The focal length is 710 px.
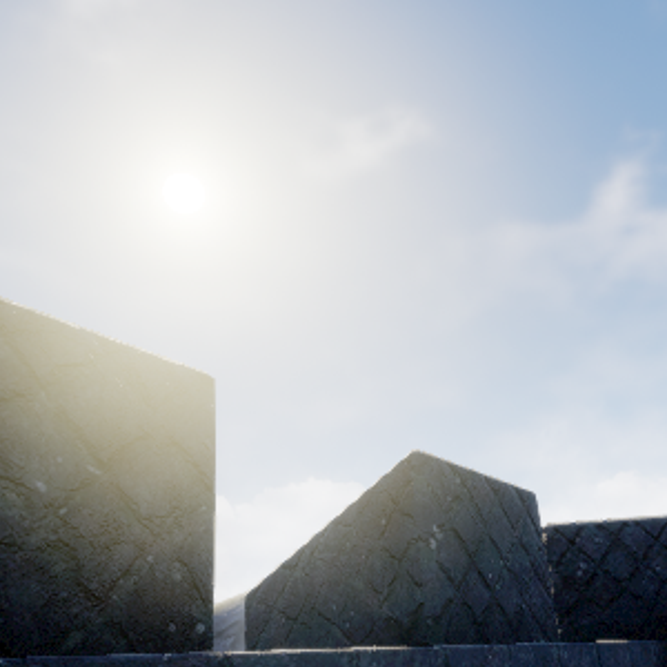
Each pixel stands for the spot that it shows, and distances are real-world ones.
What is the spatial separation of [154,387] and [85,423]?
28 cm

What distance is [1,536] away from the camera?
6.25ft

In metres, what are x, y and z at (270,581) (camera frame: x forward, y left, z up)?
(3.81, 0.31, -1.35)

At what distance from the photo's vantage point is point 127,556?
6.97 ft

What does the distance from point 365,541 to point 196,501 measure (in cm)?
135

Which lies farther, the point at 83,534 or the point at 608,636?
the point at 608,636

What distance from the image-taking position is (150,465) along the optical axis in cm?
230

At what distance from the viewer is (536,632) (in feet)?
12.2

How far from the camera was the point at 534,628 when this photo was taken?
3.73 m

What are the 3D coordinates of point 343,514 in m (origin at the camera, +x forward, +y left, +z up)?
(3.63, -0.07, -0.95)

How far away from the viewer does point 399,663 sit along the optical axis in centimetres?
237

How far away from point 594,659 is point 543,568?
2.12ft

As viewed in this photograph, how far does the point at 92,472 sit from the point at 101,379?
29cm

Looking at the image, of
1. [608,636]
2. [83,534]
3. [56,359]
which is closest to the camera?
[83,534]

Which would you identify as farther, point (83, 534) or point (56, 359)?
point (56, 359)

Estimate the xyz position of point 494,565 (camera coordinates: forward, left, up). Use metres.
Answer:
(3.63, -0.87, -1.27)

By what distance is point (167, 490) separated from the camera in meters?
2.31

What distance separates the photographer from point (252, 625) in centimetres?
379

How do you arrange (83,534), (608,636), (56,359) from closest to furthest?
1. (83,534)
2. (56,359)
3. (608,636)

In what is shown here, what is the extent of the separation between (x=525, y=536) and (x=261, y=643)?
5.25 feet

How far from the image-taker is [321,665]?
6.92 ft

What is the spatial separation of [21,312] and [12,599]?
776 millimetres
